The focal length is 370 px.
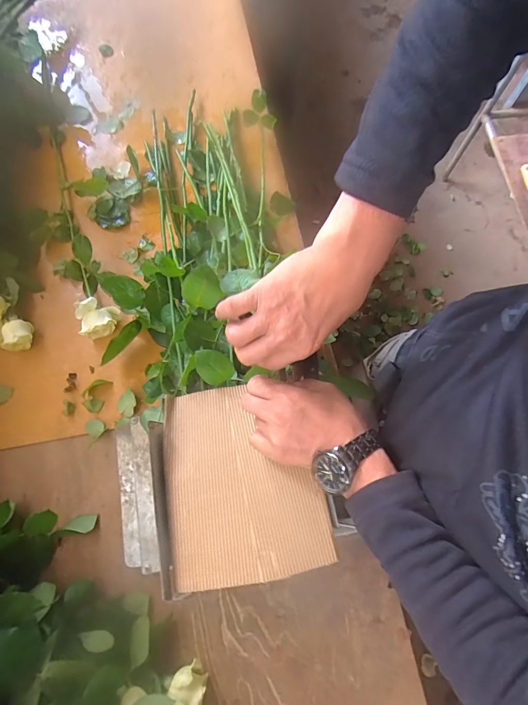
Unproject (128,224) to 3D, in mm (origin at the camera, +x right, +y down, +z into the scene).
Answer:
(-255, -239, 694)

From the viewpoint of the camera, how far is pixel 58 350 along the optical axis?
62.5 cm

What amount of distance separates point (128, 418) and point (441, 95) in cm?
54.6

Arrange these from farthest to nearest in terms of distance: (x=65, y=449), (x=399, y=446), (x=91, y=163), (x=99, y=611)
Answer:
1. (x=91, y=163)
2. (x=65, y=449)
3. (x=99, y=611)
4. (x=399, y=446)

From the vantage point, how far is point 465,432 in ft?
0.960

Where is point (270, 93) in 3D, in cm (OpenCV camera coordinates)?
(2.8, -103.4, 148.1)

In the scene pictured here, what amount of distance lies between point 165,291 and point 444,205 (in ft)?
4.621

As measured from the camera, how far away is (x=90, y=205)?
69.4cm

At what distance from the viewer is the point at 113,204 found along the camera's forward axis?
69.3 cm

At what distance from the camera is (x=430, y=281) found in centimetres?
145.9

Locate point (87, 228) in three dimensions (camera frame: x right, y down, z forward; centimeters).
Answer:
(-32.6, -22.9, 68.5)

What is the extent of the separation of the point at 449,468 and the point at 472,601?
0.094m

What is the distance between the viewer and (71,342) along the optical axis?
2.053 feet

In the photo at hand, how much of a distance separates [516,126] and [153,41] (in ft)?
5.276

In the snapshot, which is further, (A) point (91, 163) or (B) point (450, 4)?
(A) point (91, 163)

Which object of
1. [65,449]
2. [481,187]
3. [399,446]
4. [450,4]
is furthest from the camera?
[481,187]

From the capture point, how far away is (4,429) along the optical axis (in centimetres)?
58.6

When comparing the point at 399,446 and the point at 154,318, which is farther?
the point at 154,318

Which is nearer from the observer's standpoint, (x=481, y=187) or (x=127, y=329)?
(x=127, y=329)

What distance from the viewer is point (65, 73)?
2.697ft

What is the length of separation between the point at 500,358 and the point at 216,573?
33.4cm

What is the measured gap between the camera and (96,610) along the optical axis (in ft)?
1.598

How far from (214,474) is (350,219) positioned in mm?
296
